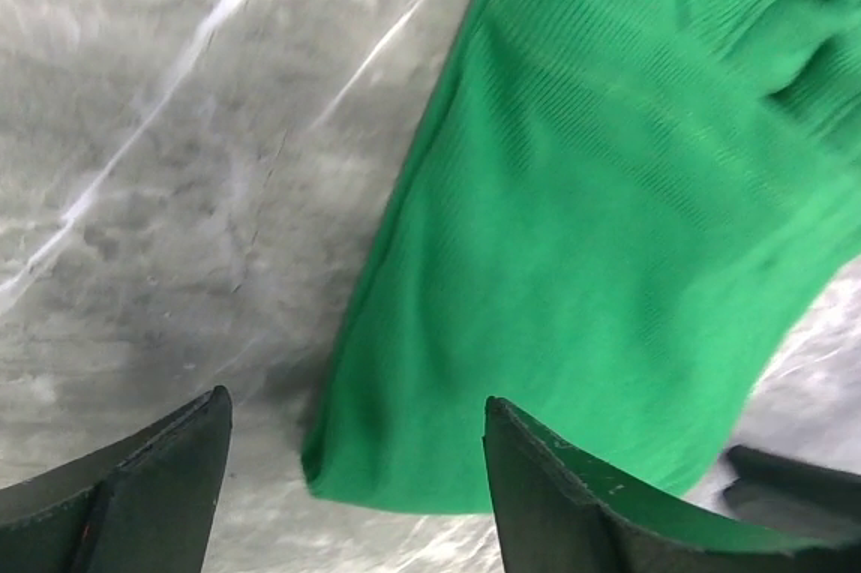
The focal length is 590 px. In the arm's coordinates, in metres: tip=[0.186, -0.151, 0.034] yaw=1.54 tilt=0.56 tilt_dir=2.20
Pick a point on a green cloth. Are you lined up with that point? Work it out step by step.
Green cloth: pixel (626, 201)
Going straight down, the gripper lands at: (317, 353)
Error right in the image ≈ 0.082 m
Error up in the image ≈ 0.043 m
Image right, in the arm's axes = (cos(yaw), sin(yaw)) = (cos(1.54), sin(1.54)) = (0.031, 1.000)
Image up, in the arm's axes = (-sin(yaw), cos(yaw)) = (-1.000, 0.031)
Move = error right * image right + error up * image up = 0.082 * (0.031, 1.000) + 0.043 * (-1.000, 0.031) = (-0.040, 0.083) m
Target = tip + move = (0.186, -0.151) + (-0.040, 0.083) = (0.146, -0.068) m
Distance to move = sqrt((-0.040)^2 + 0.083^2) = 0.092 m
Lined up (within 0.02 m)? 0.092 >= 0.02, so no
